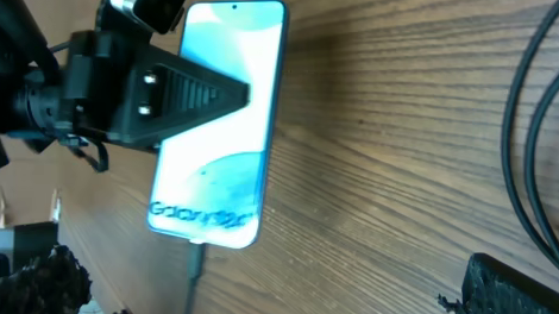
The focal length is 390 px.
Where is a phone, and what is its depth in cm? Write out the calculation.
Pixel: (208, 184)
Edges: (199, 242), (242, 0)
Size in the image = sqrt((242 - 199)**2 + (242 - 0)**2) = 246 px
True size ~ 15.1 cm
Depth = focal length * true size / size in the image = 390 * 15.1 / 246 = 23.9 cm
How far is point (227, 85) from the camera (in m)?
0.240
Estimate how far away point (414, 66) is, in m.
0.262
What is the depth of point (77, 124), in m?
0.226
